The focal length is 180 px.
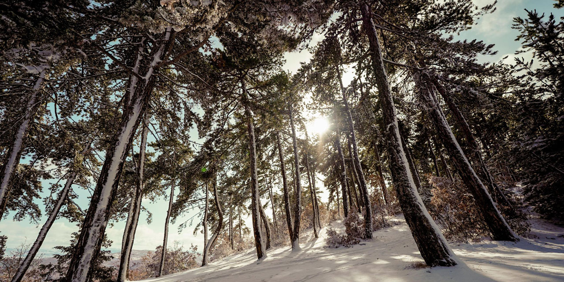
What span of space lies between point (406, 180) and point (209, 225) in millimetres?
21714

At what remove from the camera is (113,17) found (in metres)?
5.54

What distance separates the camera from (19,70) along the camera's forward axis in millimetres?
7543

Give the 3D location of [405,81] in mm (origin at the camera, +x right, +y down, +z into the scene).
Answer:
(5268, -2535, 7859)

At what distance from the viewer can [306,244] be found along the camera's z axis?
13000 millimetres

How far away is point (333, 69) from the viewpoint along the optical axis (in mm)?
7066

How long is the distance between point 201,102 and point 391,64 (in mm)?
8462

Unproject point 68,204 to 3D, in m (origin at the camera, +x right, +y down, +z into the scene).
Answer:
(-13.46, 3.99, 11.59)

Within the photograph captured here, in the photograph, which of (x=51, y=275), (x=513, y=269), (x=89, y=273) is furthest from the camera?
(x=51, y=275)

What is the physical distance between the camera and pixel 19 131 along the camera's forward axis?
721 cm

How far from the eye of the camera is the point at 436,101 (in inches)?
322

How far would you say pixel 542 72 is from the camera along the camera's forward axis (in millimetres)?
7652

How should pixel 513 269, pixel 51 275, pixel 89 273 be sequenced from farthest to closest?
pixel 51 275, pixel 89 273, pixel 513 269

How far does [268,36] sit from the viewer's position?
5906 mm

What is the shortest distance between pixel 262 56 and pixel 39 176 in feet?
44.1

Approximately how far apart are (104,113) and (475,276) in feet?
42.6

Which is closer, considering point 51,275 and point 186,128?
point 186,128

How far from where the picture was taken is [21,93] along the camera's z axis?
6570 mm

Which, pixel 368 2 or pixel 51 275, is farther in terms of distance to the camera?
pixel 51 275

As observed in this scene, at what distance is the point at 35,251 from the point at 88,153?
5.22 meters

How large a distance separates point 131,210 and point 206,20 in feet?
41.3

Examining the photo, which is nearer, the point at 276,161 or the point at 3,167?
the point at 3,167

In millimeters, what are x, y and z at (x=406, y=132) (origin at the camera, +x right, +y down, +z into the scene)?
(11249, -734, 16547)
